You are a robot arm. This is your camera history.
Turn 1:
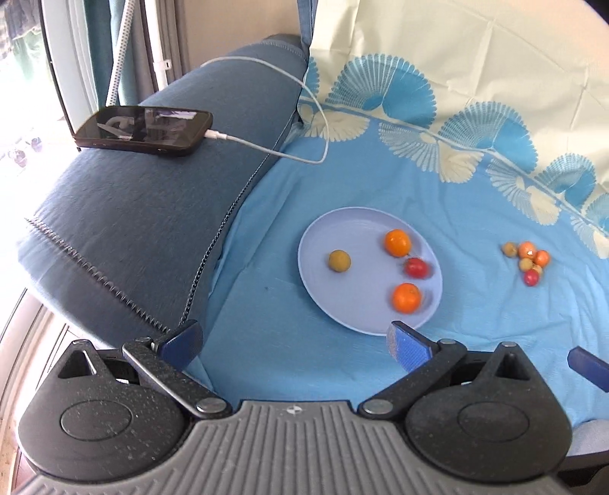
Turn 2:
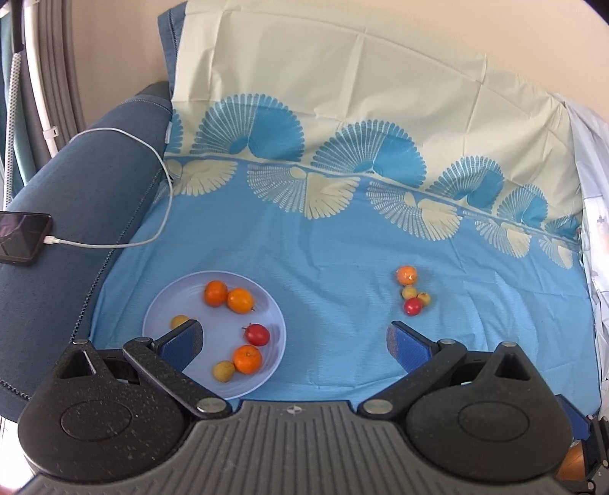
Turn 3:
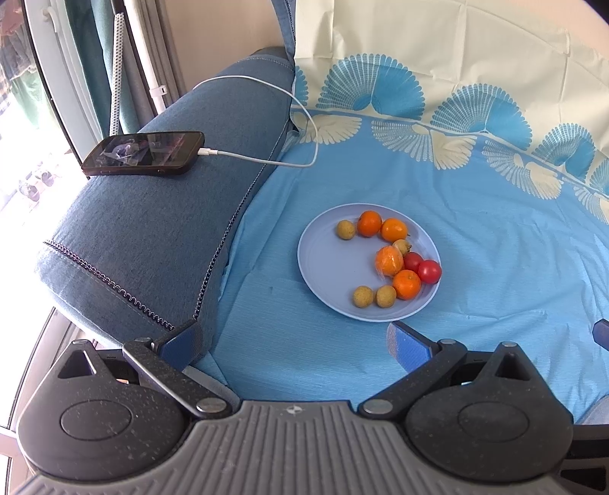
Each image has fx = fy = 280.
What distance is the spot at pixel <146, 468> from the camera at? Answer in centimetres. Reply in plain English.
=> The spot at pixel <146, 468> has a depth from the camera of 3.7 cm.
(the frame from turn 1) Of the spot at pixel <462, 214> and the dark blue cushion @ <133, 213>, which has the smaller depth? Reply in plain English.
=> When the spot at pixel <462, 214> and the dark blue cushion @ <133, 213> are compared by distance to the camera, the closer is the dark blue cushion @ <133, 213>.
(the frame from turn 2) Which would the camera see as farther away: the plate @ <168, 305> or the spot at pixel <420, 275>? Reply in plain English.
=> Looking at the plate @ <168, 305> and the spot at pixel <420, 275>, the one further back is the spot at pixel <420, 275>.
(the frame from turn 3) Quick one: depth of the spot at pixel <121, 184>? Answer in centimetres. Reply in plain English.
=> Relative to the camera, the spot at pixel <121, 184> sits at a depth of 25.9 cm.
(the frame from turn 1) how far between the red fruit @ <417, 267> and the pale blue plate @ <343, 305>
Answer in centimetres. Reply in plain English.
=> Measured in 3D, the distance from the red fruit @ <417, 267> to the pale blue plate @ <343, 305> is 11.1 cm.
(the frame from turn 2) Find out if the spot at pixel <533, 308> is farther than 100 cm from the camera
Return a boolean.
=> false
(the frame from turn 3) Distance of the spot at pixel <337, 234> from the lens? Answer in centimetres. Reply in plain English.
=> The camera is separated from the spot at pixel <337, 234> by 39.8 cm.
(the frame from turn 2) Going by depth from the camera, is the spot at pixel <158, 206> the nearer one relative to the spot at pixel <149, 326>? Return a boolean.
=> false
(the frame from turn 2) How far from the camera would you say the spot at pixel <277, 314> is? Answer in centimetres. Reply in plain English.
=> The distance between the lens and the spot at pixel <277, 314> is 38.2 cm.
